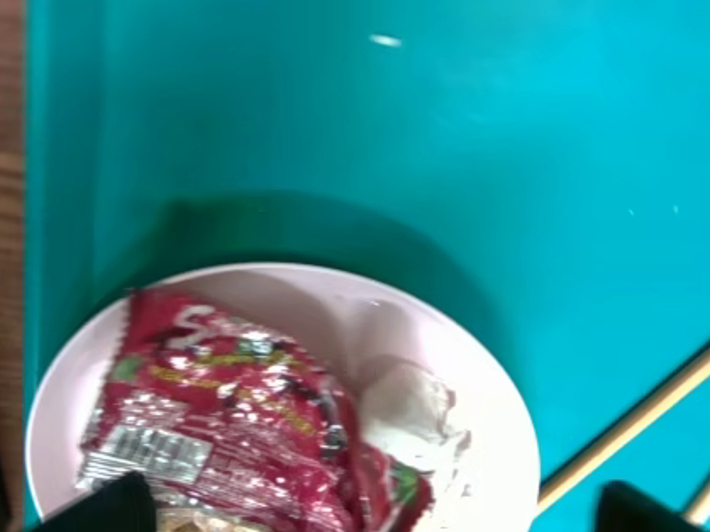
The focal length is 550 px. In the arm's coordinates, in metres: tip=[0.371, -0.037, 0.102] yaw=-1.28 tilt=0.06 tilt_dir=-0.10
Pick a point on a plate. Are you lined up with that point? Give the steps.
Plate: at (361, 324)
Spot straight below the gripper: (367, 303)
Error right in the picture ≈ -0.002 m
Error up in the picture ≈ -0.009 m
Picture right, in the arm's axes = (cos(yaw), sin(yaw)) = (cos(-1.28), sin(-1.28)) = (0.287, -0.958)
Picture up, in the arm's axes = (-sin(yaw), cos(yaw)) = (0.958, 0.287)
Move = error right × picture right + error up × picture up = -0.002 × (0.287, -0.958) + (-0.009) × (0.958, 0.287) = (-0.009, -0.001) m
New position = tip + move = (0.371, -0.037) + (-0.009, -0.001) = (0.362, -0.038) m
Distance to move = √((-0.009)² + (-0.001)²) = 0.009 m
Lined up (within 0.02 m)? 0.009 < 0.02, so yes
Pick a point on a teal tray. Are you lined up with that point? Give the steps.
Teal tray: at (580, 163)
Spot straight below the gripper: (367, 303)
Error right in the picture ≈ 0.067 m
Error up in the picture ≈ 0.044 m
Picture right, in the arm's axes = (cos(yaw), sin(yaw)) = (cos(-1.28), sin(-1.28)) = (0.287, -0.958)
Picture up, in the arm's axes = (-sin(yaw), cos(yaw)) = (0.958, 0.287)
Move = error right × picture right + error up × picture up = 0.067 × (0.287, -0.958) + 0.044 × (0.958, 0.287) = (0.061, -0.052) m
New position = tip + move = (0.371, -0.037) + (0.061, -0.052) = (0.432, -0.089) m
Distance to move = √(0.061² + (-0.052)²) = 0.080 m
Lined up (within 0.02 m)? 0.080 ≥ 0.02, so no
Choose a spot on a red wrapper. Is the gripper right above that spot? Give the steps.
Red wrapper: at (226, 415)
Spot straight below the gripper: (367, 303)
Error right in the picture ≈ -0.047 m
Error up in the picture ≈ -0.037 m
Picture right, in the arm's axes = (cos(yaw), sin(yaw)) = (cos(-1.28), sin(-1.28)) = (0.287, -0.958)
Picture up, in the arm's axes = (-sin(yaw), cos(yaw)) = (0.958, 0.287)
Move = error right × picture right + error up × picture up = -0.047 × (0.287, -0.958) + (-0.037) × (0.958, 0.287) = (-0.049, 0.034) m
New position = tip + move = (0.371, -0.037) + (-0.049, 0.034) = (0.322, -0.003) m
Distance to move = √((-0.049)² + 0.034²) = 0.060 m
Lined up (within 0.02 m)? 0.060 ≥ 0.02, so no
